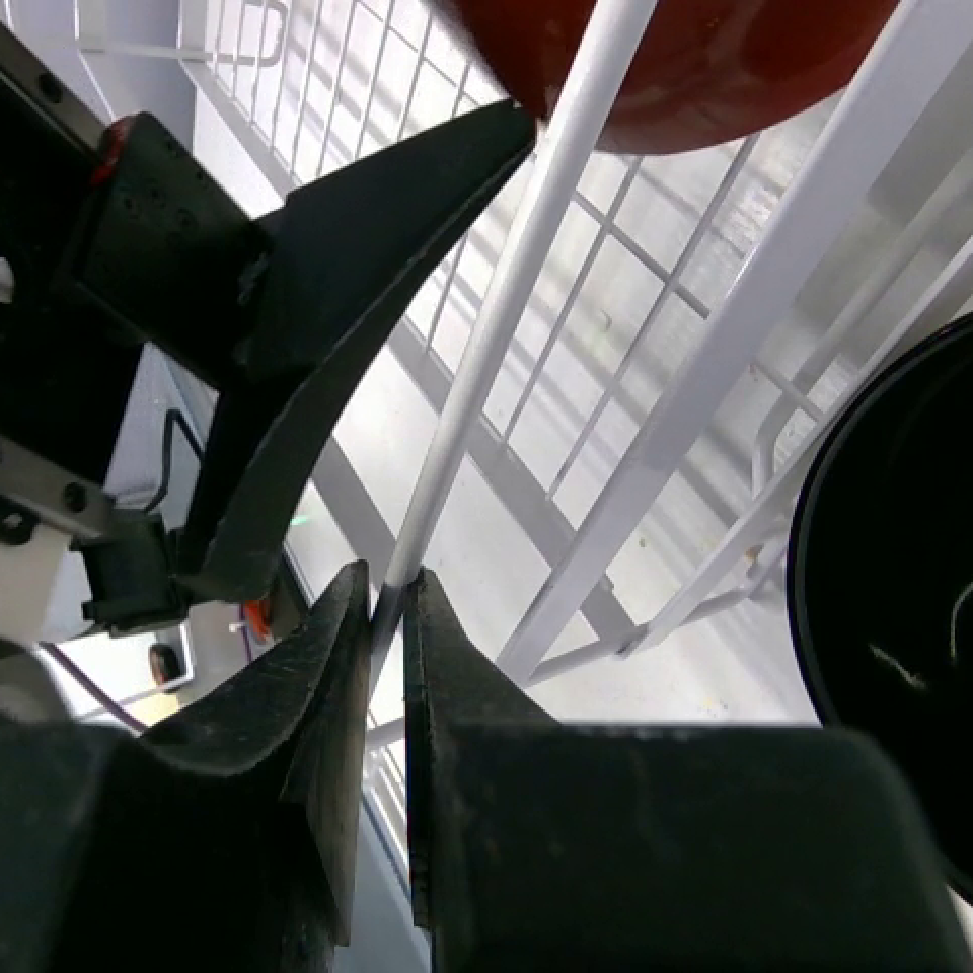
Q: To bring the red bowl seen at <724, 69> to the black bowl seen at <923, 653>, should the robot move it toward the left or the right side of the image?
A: Right
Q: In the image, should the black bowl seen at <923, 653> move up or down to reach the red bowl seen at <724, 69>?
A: Up
